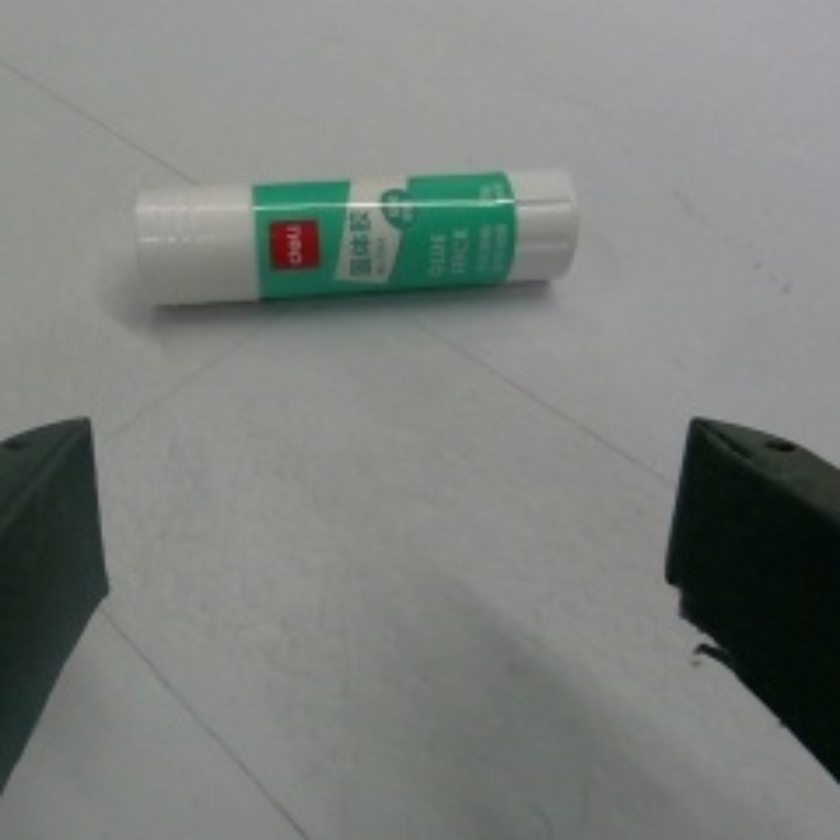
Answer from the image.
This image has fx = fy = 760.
Query: How far does the camera sit from the glue stick? A rough figure will do. Write numbers in words.
Result: sixteen centimetres
Query: Longest side of the glue stick — how long? A rough figure will do. Write numbers in words.
Result: nine centimetres
Query: Please check if the glue stick's width goes beyond 1 centimetre. (Y/N)
Result: Y
